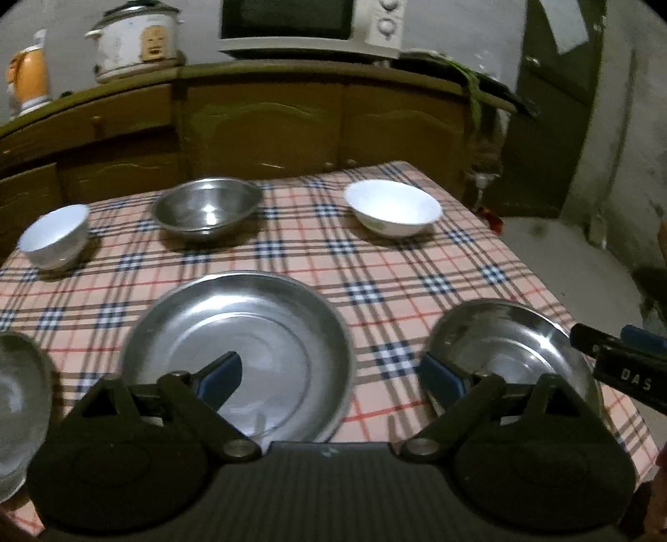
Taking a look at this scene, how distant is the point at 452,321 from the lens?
29.4 centimetres

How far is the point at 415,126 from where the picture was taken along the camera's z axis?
2.299 feet

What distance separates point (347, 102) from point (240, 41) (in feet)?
1.013

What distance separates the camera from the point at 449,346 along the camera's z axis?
280 millimetres

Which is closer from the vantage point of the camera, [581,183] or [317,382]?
[317,382]

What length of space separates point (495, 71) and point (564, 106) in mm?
877

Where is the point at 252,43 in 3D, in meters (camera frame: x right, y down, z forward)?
(-0.190, -0.575, 0.556)

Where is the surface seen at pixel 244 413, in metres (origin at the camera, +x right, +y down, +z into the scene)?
(-0.071, 0.104, 0.230)

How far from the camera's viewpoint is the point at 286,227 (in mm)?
457

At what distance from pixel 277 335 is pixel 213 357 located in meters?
0.066

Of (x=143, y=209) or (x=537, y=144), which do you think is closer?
(x=143, y=209)

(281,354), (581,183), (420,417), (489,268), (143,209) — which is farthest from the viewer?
(581,183)

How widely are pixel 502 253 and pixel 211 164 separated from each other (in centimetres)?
64.9

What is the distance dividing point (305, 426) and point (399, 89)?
0.734m

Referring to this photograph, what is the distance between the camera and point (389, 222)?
0.406m

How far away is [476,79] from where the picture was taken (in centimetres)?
59.8

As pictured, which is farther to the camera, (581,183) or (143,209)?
(581,183)

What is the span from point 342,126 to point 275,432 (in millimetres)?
673

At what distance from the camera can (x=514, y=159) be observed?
1387 mm

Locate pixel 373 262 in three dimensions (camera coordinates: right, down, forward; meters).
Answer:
(0.055, -0.030, 0.411)

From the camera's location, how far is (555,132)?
52.02 inches

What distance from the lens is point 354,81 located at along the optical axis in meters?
0.606

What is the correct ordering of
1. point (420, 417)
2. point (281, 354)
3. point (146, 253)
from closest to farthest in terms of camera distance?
point (420, 417)
point (281, 354)
point (146, 253)
